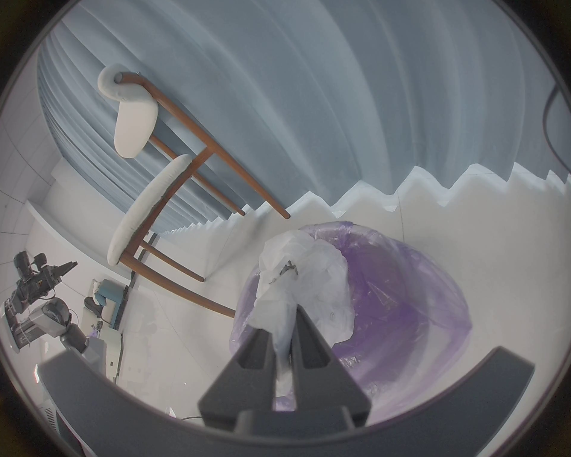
**whats closer to the camera the spot at pixel (234, 162) or the spot at pixel (289, 91)
A) the spot at pixel (289, 91)
B) the spot at pixel (234, 162)**
A

**Measure the straight-line distance from the spot at pixel (234, 162) to the spot at pixel (205, 168).
A) 316 mm
B) 153 mm
C) 74 mm**
A

**What is the depth value of the spot at pixel (349, 135)?
A) 526 mm
B) 359 mm**
B

**From the camera's point of view, which is nearer: the spot at pixel (196, 214) or the spot at pixel (196, 317)?
A) the spot at pixel (196, 214)
B) the spot at pixel (196, 317)**
B

**Along the viewing direction, how far away is the spot at pixel (205, 168)?
A) 1269 mm
B) 310 mm
C) 627 mm
D) 153 mm**
C

